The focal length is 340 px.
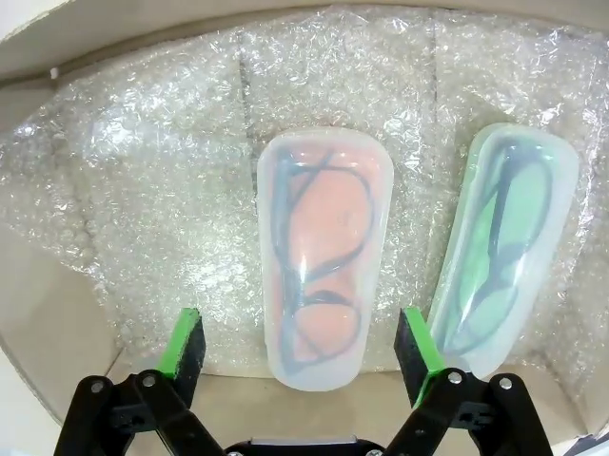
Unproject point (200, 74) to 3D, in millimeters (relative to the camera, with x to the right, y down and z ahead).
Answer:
(-51, -77, 149)

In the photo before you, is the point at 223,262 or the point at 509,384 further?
the point at 223,262

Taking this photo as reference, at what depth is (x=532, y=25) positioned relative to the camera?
0.119 meters

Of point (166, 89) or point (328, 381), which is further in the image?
point (328, 381)

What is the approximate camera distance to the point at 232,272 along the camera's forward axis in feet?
0.679

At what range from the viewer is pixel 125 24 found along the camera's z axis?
0.349 ft

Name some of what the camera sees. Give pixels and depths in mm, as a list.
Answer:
- pink case [324,275]: 184 mm
- mint green case [499,247]: 162 mm
- bubble wrap [161,190]: 182 mm

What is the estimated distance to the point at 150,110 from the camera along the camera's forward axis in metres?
0.158

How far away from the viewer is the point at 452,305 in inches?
7.15

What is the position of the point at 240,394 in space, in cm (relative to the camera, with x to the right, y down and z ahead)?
(-4.9, 12.1, 23.9)

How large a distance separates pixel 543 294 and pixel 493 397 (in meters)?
0.157

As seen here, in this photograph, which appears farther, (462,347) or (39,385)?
(462,347)

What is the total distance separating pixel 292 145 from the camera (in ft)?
0.517

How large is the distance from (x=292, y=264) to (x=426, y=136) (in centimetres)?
9.7

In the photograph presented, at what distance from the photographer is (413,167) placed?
170 millimetres

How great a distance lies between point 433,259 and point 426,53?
11.4 cm

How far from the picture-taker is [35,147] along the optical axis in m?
0.144

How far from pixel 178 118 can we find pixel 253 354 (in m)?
0.170
